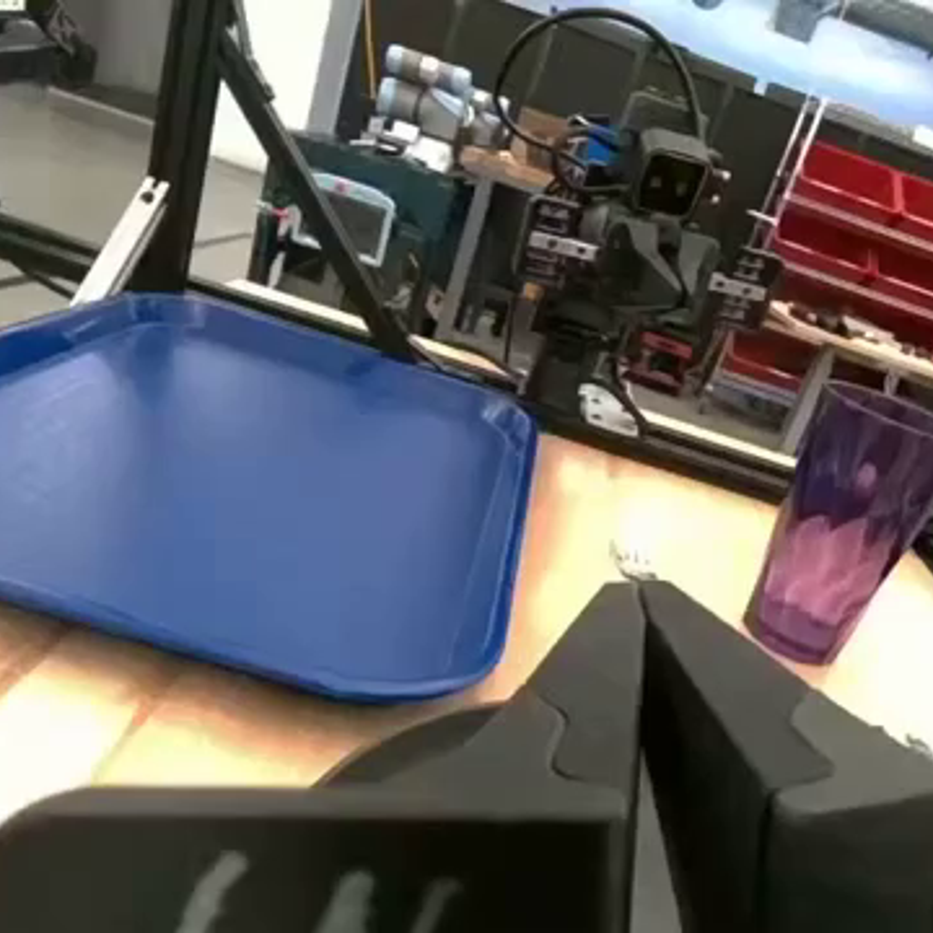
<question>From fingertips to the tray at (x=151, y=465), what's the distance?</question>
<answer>The tray at (x=151, y=465) is located 0.422m from the end effector's fingertips.</answer>
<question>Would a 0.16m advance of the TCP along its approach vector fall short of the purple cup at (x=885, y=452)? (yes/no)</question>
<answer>yes</answer>
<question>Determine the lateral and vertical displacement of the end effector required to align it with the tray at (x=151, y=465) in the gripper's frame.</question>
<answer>In the gripper's own frame, pointing the fingers straight at the tray at (x=151, y=465) calls for a shift of 0.233m to the left and 0.104m down.</answer>
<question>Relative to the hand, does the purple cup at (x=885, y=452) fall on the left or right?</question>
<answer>The purple cup at (x=885, y=452) lies to the gripper's right.</answer>
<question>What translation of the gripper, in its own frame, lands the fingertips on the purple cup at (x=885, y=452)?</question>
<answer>The fingertips will meet the purple cup at (x=885, y=452) after a gripper-frame move of 0.166m to the right, 0.091m down and 0.323m forward.</answer>
